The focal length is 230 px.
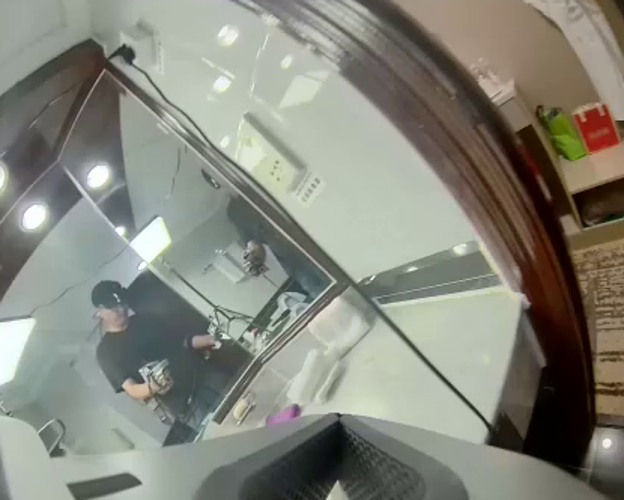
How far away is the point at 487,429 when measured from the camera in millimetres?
141

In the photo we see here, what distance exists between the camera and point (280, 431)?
7.2 centimetres

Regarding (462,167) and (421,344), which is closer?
(462,167)

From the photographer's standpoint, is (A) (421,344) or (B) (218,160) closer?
(A) (421,344)

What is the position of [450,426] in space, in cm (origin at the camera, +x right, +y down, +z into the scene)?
(15.6, 19.7, 17.7)

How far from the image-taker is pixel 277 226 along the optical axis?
21.99 inches

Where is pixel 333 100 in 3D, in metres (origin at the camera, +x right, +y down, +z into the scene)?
(0.022, -0.193, 0.274)

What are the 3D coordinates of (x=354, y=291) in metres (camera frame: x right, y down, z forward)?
(0.107, 0.104, 0.561)

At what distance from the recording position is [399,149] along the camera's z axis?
26.5 centimetres

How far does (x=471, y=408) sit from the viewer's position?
175 millimetres

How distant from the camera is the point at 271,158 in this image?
0.419 meters

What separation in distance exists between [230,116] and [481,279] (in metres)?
0.520

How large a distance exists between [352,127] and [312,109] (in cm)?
6.6

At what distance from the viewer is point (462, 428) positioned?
16.5cm

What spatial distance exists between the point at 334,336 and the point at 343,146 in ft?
1.394

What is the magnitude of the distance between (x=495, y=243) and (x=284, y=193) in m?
0.395

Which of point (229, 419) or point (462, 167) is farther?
point (229, 419)

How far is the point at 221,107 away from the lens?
0.407 metres

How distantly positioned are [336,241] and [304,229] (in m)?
0.092

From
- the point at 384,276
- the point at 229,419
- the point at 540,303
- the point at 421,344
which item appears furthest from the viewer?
the point at 229,419

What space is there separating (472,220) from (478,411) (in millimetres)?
228

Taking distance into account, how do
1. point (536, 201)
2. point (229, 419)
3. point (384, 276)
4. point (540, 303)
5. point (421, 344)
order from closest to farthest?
point (536, 201)
point (540, 303)
point (421, 344)
point (384, 276)
point (229, 419)

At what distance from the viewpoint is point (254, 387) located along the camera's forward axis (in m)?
0.599
